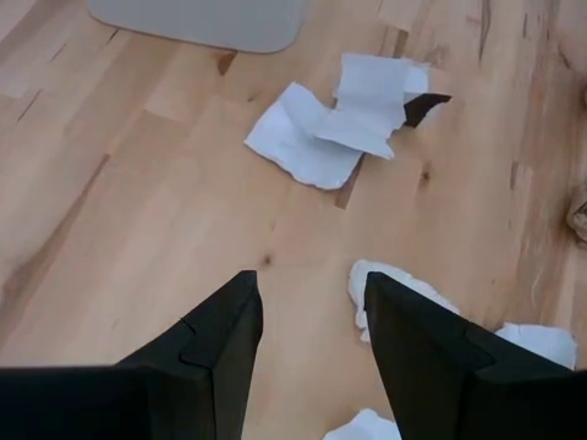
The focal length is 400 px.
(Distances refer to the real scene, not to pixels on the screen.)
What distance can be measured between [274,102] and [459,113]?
0.519 ft

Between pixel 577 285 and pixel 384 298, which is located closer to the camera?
pixel 384 298

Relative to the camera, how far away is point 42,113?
0.959ft

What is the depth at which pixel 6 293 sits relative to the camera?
0.796 ft

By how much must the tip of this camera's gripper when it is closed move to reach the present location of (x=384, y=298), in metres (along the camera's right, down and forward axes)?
(0.014, -0.002, -0.019)

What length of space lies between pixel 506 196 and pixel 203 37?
282mm

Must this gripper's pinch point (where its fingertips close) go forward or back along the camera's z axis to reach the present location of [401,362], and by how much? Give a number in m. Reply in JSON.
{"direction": "back", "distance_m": 0.027}

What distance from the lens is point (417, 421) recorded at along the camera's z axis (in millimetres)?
77

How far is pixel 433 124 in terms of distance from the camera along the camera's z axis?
1.099 feet

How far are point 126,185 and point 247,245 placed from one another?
0.098 m

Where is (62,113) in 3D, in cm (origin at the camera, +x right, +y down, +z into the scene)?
(-17.6, -8.2, 29.5)

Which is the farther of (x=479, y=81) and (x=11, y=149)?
(x=479, y=81)

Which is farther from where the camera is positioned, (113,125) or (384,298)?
(113,125)

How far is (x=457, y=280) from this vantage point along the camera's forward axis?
287 millimetres

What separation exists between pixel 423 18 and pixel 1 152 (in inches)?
14.86

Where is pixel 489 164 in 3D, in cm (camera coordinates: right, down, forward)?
(16.0, -4.5, 32.8)

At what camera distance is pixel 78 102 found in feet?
0.984

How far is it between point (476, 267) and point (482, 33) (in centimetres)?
23.6

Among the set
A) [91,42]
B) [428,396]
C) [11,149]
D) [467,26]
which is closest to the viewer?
[428,396]

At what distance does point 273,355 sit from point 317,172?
0.134 meters

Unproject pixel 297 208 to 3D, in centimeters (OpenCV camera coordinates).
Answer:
(0.3, -0.8, 29.1)

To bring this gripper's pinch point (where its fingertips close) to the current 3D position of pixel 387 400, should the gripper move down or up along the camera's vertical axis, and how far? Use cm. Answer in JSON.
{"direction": "down", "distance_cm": 9.4}

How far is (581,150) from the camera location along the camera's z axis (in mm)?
346

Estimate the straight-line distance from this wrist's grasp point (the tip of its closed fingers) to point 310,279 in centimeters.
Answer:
16.4

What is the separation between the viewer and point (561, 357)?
254mm

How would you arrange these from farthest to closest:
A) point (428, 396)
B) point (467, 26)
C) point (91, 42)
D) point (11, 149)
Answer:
point (467, 26)
point (91, 42)
point (11, 149)
point (428, 396)

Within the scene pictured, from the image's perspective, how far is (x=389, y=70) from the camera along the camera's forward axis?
297 millimetres
